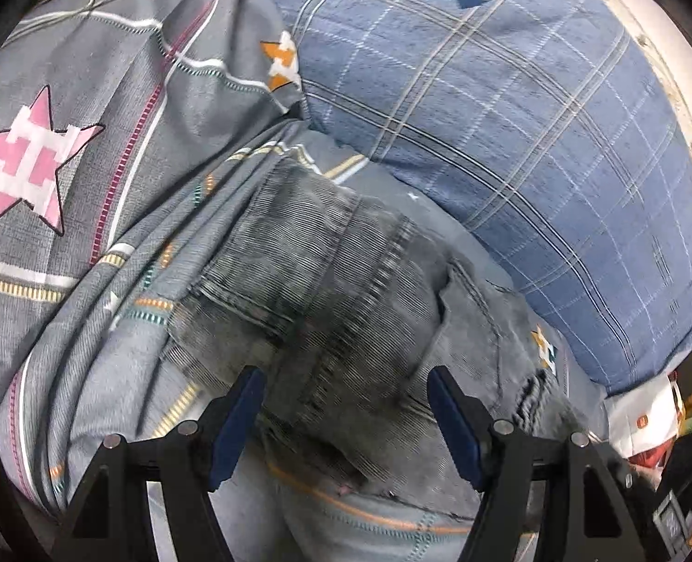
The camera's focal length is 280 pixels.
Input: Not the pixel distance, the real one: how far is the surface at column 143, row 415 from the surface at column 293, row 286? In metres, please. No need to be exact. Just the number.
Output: 0.13
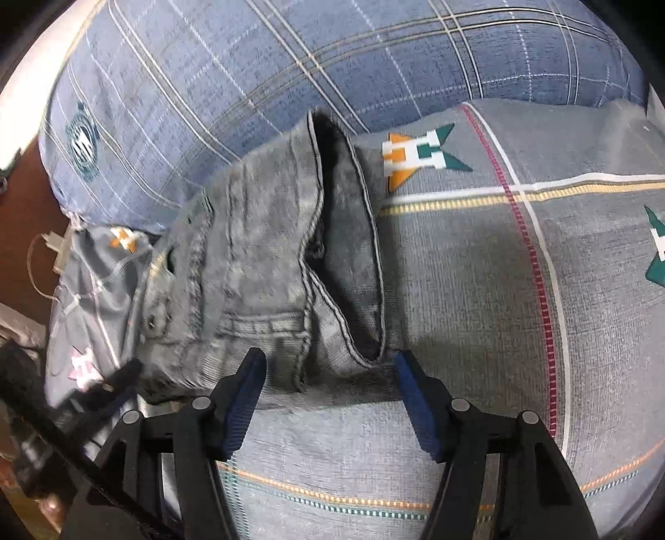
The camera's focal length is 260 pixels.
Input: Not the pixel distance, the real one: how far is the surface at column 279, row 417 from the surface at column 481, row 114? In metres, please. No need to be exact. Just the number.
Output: 0.33
